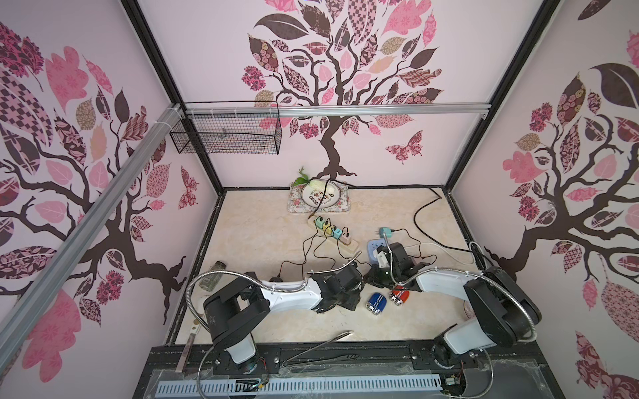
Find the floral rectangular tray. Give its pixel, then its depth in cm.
(295, 203), 115.9 cm
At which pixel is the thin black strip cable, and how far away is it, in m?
(331, 180), 1.233 m
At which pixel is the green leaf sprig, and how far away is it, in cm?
(304, 179), 120.6 cm
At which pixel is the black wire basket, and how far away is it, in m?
(224, 127), 0.955 m
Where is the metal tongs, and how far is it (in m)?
(290, 360), 0.740 m
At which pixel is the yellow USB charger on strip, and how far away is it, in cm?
(327, 231), 99.2 cm
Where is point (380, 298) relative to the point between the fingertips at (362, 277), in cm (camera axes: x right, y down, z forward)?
5.4, 5.4, -6.7
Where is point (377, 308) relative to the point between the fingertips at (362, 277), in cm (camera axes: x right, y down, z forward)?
3.8, 7.9, -8.6
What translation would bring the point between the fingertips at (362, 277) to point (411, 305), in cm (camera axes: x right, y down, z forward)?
16.8, 8.3, -5.1
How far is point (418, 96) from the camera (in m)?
0.934
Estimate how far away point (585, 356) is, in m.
0.638
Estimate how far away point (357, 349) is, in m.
0.782
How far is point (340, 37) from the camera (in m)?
0.772
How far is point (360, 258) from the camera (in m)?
0.982
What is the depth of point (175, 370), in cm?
72.4
